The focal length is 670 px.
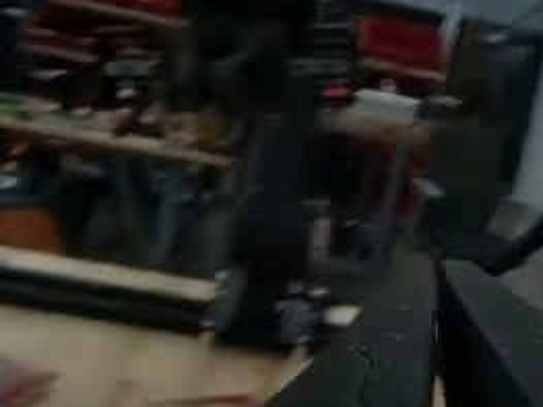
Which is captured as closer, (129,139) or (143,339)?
(143,339)

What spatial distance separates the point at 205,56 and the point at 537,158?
4.755 metres

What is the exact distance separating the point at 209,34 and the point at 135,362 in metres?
0.389

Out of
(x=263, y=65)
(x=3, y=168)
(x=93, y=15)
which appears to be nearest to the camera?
(x=263, y=65)

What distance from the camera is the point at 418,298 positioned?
8.7 cm

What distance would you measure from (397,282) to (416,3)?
502.5 cm

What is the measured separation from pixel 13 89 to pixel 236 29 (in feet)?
11.327

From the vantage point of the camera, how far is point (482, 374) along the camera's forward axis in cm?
7.8

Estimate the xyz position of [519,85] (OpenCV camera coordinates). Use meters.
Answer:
(1.836, -0.873, 4.718)

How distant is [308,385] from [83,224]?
3.374 meters

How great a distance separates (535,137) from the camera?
4738 mm

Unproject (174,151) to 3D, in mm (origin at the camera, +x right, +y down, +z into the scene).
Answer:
(-416, -231, 3073)

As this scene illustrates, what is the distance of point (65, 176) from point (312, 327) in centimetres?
262.4

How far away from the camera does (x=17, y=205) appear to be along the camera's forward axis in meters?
3.017

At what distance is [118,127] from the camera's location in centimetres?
331.1

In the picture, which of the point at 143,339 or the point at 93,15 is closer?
the point at 143,339

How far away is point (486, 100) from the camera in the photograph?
475.5cm

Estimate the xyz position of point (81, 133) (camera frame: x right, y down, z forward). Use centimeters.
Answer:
(-81.5, -31.1, 309.6)

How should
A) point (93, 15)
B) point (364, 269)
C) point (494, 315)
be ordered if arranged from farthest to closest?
point (93, 15) → point (364, 269) → point (494, 315)

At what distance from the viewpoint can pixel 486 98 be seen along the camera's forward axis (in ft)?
15.589

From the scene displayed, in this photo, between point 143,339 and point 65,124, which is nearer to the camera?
point 143,339

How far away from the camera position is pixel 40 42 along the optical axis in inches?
171.41

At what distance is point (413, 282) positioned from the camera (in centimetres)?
9.3
